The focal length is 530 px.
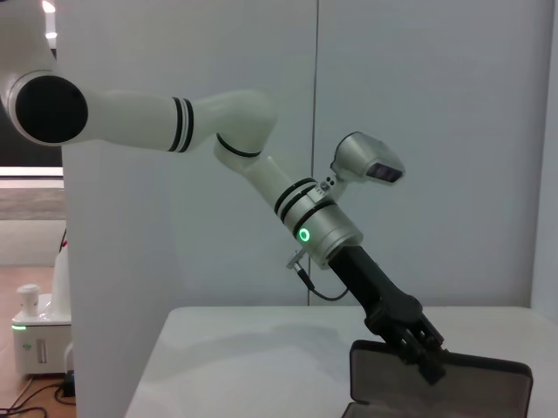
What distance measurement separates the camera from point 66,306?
2046 millimetres

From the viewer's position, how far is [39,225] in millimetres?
4349

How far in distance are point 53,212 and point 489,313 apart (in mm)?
4401

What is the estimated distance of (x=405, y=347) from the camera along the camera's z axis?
0.48m

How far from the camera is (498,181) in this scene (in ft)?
2.76

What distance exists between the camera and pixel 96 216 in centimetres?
80.0

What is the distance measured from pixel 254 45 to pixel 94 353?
1.763 ft

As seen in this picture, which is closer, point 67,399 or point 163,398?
point 163,398

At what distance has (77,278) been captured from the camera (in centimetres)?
81.9

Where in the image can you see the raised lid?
(452,387)

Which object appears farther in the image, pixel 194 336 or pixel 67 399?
pixel 67 399

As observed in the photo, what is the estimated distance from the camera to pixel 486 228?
853mm

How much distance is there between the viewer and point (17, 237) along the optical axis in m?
4.01

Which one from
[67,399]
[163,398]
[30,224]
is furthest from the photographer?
[30,224]

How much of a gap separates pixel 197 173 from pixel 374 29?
33.9 centimetres

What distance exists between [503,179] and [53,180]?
5207mm

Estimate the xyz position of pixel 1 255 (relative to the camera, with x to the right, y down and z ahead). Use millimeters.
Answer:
(-1901, 302, 3575)

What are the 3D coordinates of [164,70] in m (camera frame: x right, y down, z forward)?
(-0.174, -0.203, 0.768)
